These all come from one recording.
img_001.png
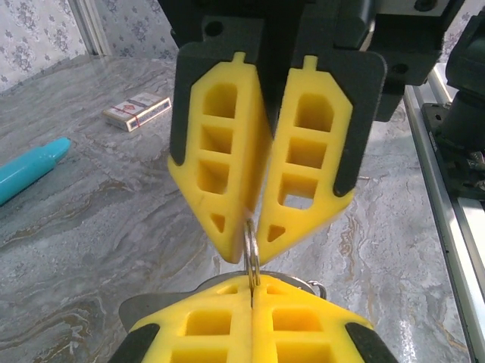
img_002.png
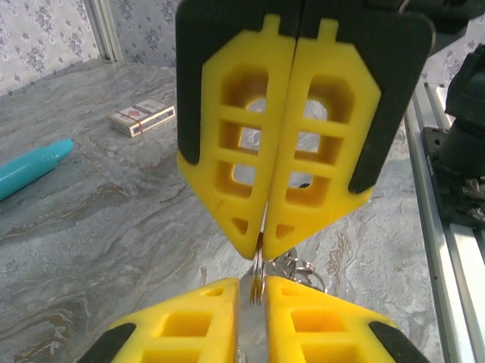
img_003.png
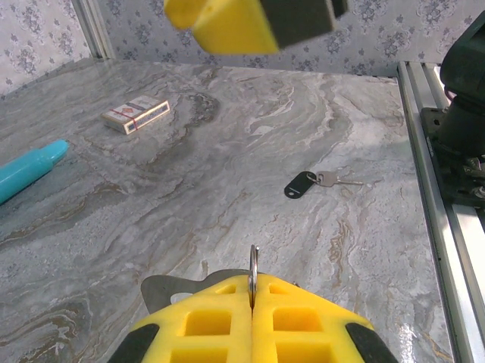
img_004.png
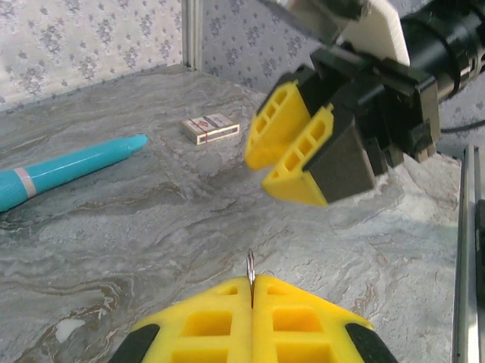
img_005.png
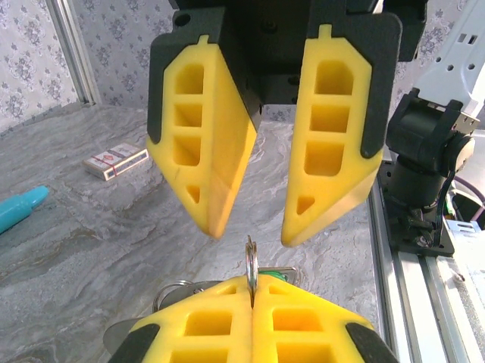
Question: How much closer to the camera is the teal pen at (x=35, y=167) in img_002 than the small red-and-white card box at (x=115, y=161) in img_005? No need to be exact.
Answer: 127 mm.

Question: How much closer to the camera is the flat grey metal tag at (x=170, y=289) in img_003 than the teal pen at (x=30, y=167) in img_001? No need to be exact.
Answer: 92 mm.

